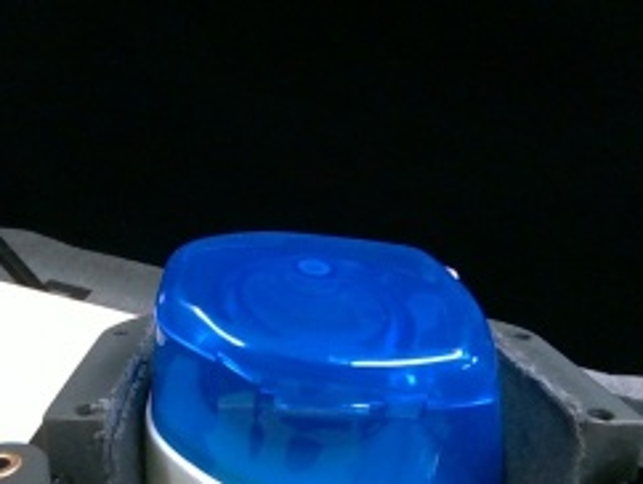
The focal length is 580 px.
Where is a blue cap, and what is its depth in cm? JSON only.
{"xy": [322, 402], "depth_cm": 7.1}
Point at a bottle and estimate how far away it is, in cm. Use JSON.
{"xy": [322, 450], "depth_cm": 7.2}
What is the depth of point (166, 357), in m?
0.08
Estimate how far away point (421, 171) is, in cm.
130.1
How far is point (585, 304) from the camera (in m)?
1.38
